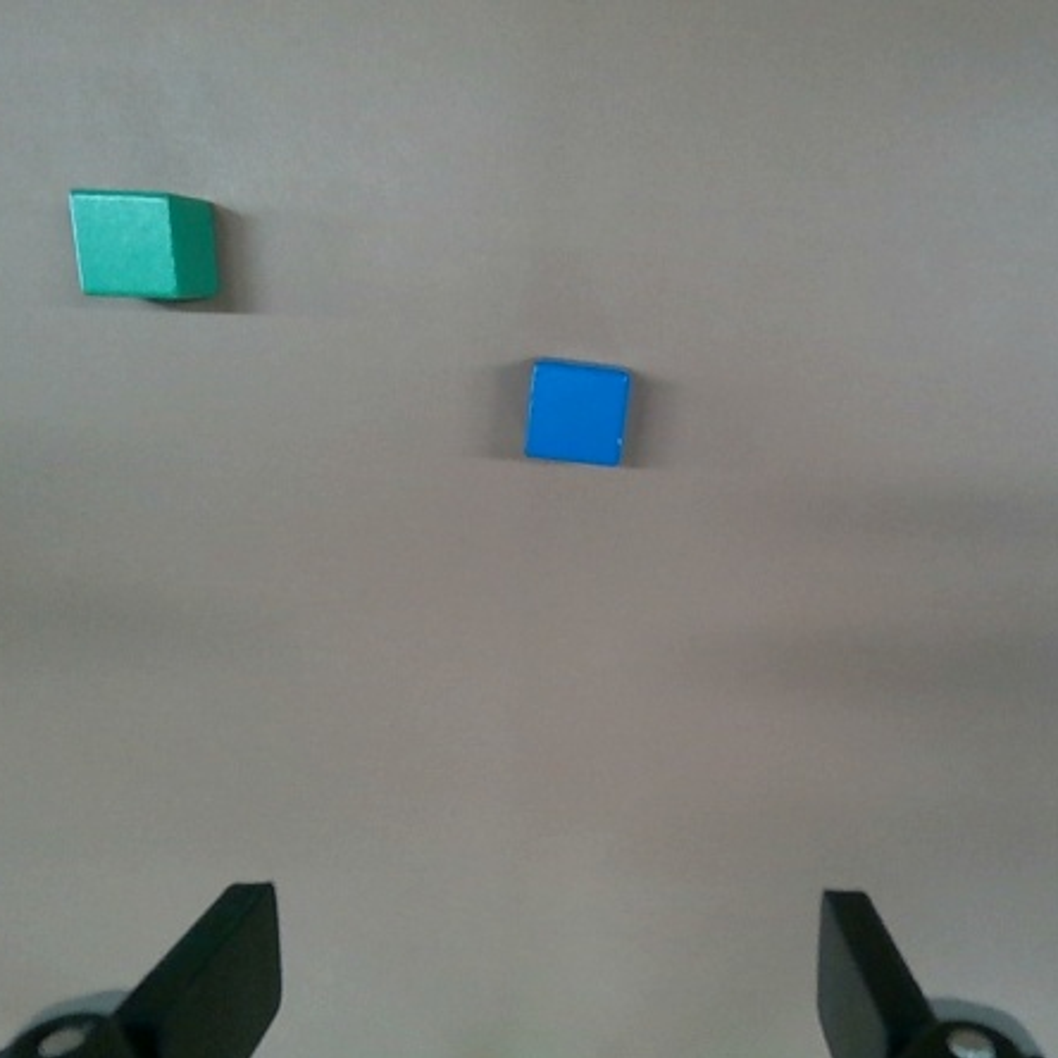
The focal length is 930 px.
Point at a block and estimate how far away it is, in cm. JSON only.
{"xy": [146, 244], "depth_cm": 44.6}
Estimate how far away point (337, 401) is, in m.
0.518
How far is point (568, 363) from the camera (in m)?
0.512
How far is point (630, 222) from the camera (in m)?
0.492
